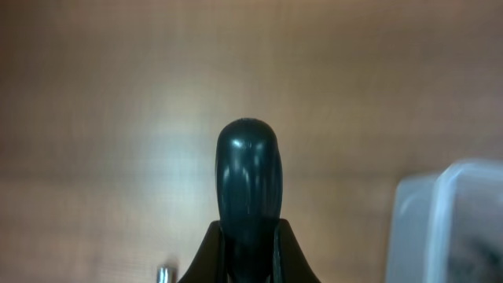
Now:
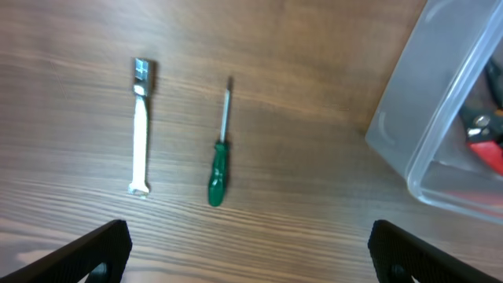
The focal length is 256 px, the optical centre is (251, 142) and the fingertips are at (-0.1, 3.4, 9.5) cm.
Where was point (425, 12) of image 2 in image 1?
[398, 206]
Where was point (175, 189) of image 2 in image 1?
out of view
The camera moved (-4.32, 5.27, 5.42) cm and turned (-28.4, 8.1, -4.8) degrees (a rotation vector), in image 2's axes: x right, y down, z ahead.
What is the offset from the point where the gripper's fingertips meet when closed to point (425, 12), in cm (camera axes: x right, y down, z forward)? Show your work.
Same point in image 1: (398, 206)
Lens distortion: small
Corrected for the turn = (398, 206) rotated by (28.4, -8.1, 4.8) degrees = (352, 86)
Disparity in y = 86 - 12 = 74 px
Pixels from centre = 86 - 142 = -56 px
Depth = (focal length * move down - pixels from centre * move ahead) / disparity = (256 * 5.27 - (-56) * 5.42) / 74 = (1349.12 - (-303.52)) / 74 = 1652.64 / 74 = 22.3 cm
Right of the camera ≈ 15.4 cm
Down from the camera ≈ -11.5 cm
From the fingertips = (right, down, depth) - fingertips = (15.4, -11.5, 22.3) - (-0.1, 3.4, 9.5) = (15.5, -14.9, 12.8) cm
Between the fingers? no
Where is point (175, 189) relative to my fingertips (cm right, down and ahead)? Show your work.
Same point in image 1: out of view, so can't triangulate
Depth by eye ≈ 28.2 cm
Right of the camera = (x - centre x) * depth / focal length = (175 - 251) * 28.2 / 256 = -8.4 cm
Down from the camera = (y - centre y) * depth / focal length = (189 - 142) * 28.2 / 256 = 5.2 cm
From the fingertips = (right, down, depth) - fingertips = (-8.4, 5.2, 28.2) - (-0.1, 3.4, 9.5) = (-8.3, 1.8, 18.7) cm
Between the fingers? no
